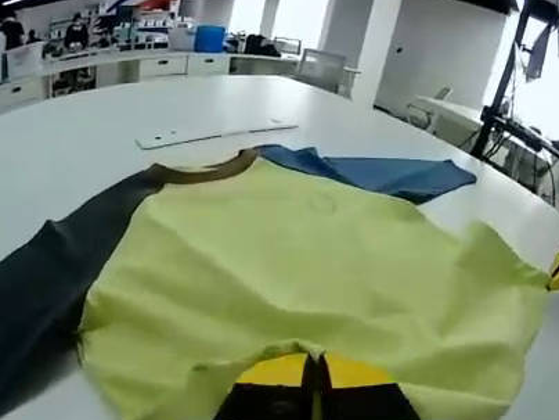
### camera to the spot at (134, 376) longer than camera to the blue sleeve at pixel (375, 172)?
No

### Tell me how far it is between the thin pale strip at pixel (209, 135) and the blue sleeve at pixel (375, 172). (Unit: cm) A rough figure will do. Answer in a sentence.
The Euclidean distance from the thin pale strip at pixel (209, 135) to the blue sleeve at pixel (375, 172) measures 26 centimeters.

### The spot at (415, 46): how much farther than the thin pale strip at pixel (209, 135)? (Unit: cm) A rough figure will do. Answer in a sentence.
The extra depth of the spot at (415, 46) over the thin pale strip at pixel (209, 135) is 346 centimeters.

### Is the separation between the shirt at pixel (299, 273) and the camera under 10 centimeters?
No

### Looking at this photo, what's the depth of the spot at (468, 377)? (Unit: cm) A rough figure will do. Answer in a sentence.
Seen from the camera, the spot at (468, 377) lies at a depth of 12 centimeters.

